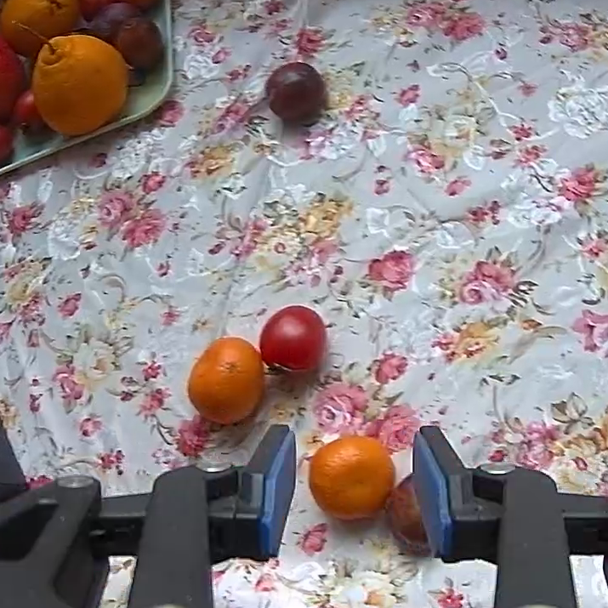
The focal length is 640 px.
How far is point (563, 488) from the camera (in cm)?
28.5
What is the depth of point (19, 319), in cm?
37.3
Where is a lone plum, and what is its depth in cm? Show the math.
Location: (297, 92)
Edges: (275, 116), (319, 72)
Span in pixels = sqrt((319 - 275)**2 + (116 - 72)**2) = 62 px
Actual span ~ 3.8 cm
Distance from the camera = focal length * actual span / span in pixels = 640 * 3.8 / 62 = 39.2 cm
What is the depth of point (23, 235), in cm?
39.6
